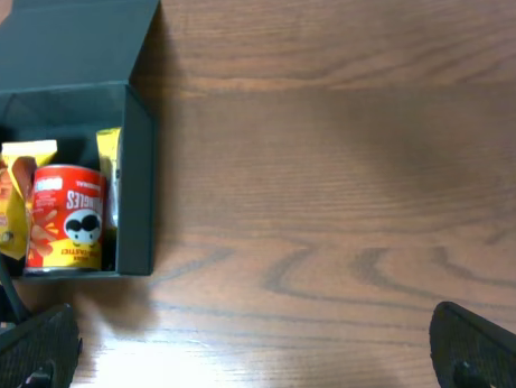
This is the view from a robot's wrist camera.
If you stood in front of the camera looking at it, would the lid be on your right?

Yes.

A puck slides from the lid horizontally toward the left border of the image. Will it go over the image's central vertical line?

No.

